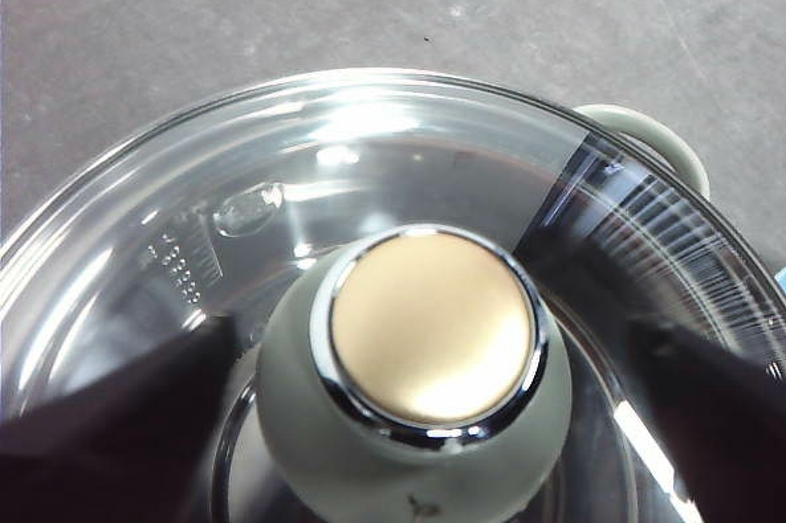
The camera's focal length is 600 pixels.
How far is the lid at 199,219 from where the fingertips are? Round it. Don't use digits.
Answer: ten centimetres
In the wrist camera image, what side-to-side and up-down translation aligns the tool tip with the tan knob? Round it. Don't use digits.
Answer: left by zero centimetres, then up by one centimetre
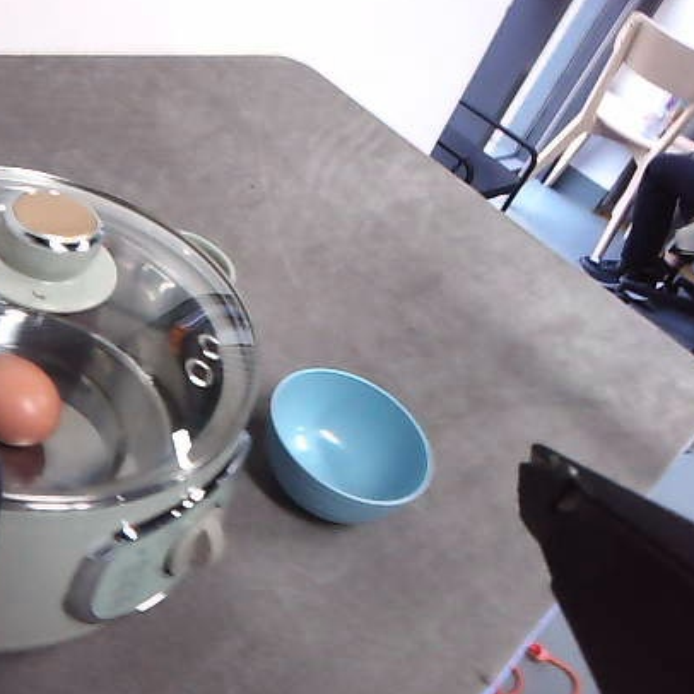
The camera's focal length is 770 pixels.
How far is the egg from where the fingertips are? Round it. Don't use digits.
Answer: thirty-five centimetres
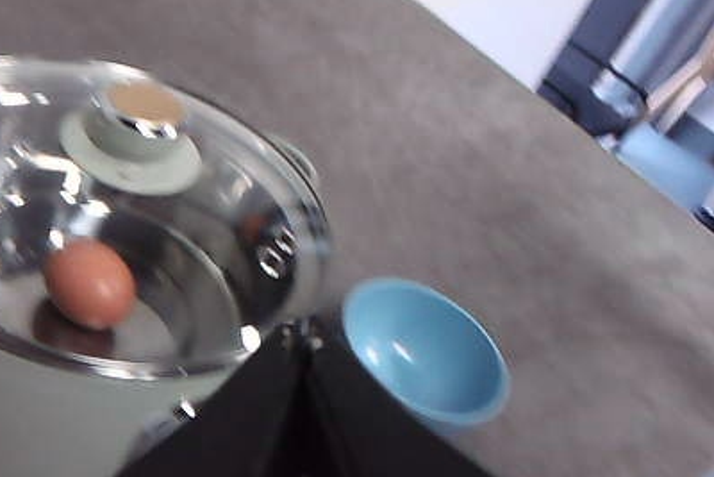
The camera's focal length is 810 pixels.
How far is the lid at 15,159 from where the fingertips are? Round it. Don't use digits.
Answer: thirty-seven centimetres
